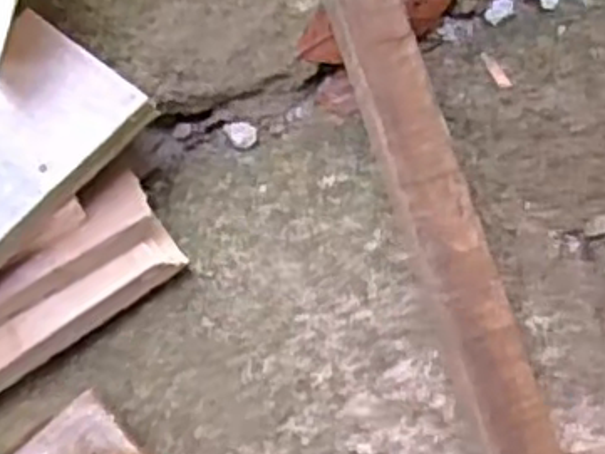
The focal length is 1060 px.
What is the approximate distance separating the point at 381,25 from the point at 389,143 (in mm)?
65

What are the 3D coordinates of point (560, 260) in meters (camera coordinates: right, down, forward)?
(0.152, 0.020, 0.626)

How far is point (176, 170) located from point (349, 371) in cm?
16.7

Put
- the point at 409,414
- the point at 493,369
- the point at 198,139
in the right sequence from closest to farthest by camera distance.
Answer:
the point at 493,369 → the point at 409,414 → the point at 198,139

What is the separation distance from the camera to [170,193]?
25.58 inches

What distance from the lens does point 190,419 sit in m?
0.613

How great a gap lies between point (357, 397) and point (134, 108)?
0.208 meters

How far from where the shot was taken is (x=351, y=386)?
24.25 inches

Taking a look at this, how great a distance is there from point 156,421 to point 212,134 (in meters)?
0.179

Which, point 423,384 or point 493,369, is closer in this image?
point 493,369

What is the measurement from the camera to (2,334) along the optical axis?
60.5 cm

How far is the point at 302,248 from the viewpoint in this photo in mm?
624

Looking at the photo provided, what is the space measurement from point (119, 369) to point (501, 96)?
28.0 cm

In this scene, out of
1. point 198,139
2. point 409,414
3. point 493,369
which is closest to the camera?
point 493,369

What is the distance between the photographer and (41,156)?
23.24 inches

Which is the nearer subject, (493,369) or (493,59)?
(493,369)

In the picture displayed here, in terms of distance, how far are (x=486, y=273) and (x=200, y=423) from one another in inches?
7.29

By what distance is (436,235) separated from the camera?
1.873 feet

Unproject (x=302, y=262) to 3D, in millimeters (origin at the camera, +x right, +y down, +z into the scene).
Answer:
(0, 21, 623)

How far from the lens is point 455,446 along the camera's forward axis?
610mm

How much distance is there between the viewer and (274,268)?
62.4 centimetres

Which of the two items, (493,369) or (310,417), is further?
(310,417)

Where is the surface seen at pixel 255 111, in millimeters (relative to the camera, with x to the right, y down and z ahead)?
(-29, -72, 658)
